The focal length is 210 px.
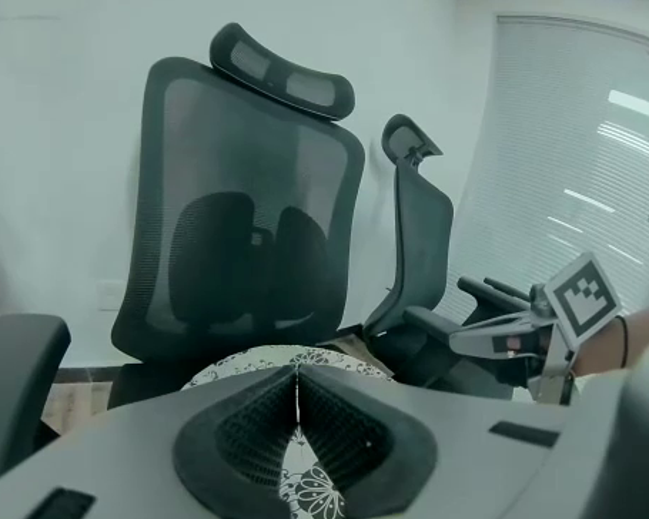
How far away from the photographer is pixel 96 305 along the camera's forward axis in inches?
15.28

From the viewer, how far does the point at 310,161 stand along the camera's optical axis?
45.0 cm

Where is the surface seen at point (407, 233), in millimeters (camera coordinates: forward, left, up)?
(666, -260, 82)

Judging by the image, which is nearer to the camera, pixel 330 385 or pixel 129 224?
pixel 330 385

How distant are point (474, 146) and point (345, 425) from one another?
139.0cm

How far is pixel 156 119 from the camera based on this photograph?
251mm

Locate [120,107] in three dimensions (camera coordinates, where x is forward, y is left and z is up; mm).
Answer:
(285, 429, 341)

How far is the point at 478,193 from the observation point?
100.0 centimetres

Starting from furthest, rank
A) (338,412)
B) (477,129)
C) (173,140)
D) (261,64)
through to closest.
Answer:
(477,129) > (261,64) > (173,140) > (338,412)

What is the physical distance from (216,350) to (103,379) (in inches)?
21.79

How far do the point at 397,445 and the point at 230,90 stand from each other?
0.515 metres

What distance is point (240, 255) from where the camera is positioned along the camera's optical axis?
1.160 feet

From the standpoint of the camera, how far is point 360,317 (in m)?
1.287

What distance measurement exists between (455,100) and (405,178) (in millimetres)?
899

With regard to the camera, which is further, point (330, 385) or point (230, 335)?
point (230, 335)

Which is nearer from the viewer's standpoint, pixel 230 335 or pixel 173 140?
pixel 173 140

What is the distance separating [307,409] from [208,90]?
48.9 cm

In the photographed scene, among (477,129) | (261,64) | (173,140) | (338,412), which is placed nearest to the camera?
(338,412)

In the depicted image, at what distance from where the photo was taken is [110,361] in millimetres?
449

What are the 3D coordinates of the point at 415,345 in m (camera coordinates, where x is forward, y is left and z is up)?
(0.651, -0.296, -0.272)

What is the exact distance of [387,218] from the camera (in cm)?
108.2

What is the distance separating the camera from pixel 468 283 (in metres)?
0.432

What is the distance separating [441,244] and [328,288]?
0.636 metres
